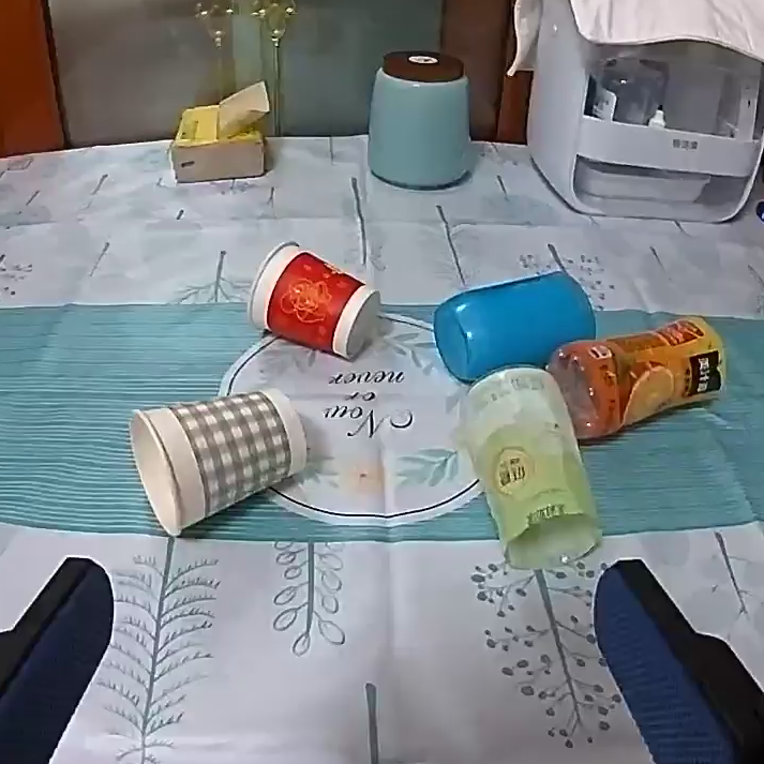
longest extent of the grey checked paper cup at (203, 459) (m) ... 0.097
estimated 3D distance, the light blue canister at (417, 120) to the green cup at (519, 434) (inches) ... 16.6
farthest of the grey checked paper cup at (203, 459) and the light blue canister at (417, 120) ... light blue canister
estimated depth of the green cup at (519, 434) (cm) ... 35.0
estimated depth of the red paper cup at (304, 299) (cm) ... 45.1
